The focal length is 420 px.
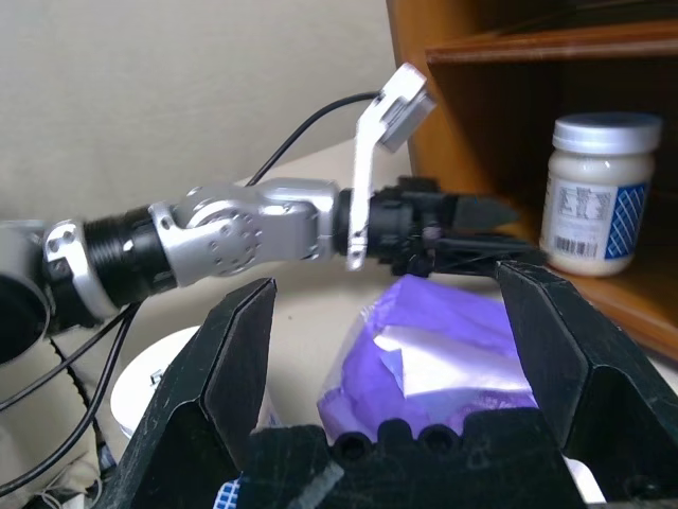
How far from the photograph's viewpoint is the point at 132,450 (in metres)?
0.061

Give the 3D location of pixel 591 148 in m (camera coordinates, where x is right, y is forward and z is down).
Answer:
(0.142, 0.231, -0.058)

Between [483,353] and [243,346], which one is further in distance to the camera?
[483,353]

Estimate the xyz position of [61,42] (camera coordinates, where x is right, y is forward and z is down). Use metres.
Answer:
(-0.485, 0.731, -0.371)

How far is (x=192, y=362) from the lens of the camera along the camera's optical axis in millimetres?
73

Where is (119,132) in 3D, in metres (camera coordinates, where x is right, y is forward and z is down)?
(-0.435, 0.831, -0.243)

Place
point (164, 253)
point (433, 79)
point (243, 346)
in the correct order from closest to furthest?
point (243, 346) → point (164, 253) → point (433, 79)

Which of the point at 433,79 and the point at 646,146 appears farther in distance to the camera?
the point at 433,79

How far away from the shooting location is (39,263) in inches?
8.70

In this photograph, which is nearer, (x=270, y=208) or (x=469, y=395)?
(x=469, y=395)

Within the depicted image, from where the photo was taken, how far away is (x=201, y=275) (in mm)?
257

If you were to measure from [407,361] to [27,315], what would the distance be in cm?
19.5

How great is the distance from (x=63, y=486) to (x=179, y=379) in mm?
1194

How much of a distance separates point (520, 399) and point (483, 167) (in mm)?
244

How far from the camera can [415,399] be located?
0.192 metres

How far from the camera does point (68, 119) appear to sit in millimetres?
785

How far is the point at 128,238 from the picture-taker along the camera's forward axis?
9.29 inches

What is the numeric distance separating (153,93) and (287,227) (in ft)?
2.394

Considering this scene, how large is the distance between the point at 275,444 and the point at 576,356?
5.1cm

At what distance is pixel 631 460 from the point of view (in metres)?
0.063

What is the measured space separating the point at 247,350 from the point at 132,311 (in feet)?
0.686

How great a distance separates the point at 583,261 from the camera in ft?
0.850

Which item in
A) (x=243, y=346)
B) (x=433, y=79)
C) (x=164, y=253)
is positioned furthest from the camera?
(x=433, y=79)
